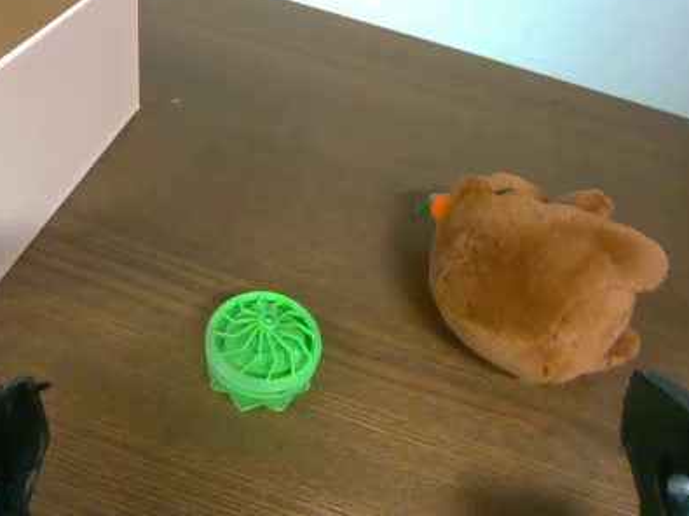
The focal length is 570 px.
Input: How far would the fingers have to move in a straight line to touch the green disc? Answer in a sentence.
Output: The fingertips are 15.6 cm from the green disc.
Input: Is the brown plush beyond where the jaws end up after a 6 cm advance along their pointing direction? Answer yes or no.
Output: Yes.
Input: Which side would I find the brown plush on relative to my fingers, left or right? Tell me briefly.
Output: From what I can see, right.
